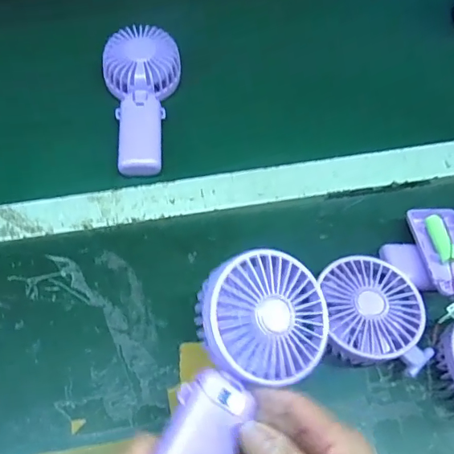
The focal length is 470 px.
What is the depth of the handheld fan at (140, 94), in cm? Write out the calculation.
Opposite edges: (142, 24), (142, 176)
Actual size ~ 16.5 cm
Size in pixels = 176 - 24 = 152 px
Depth = focal length * actual size / size in pixels = 470 * 16.5 / 152 = 51.0 cm
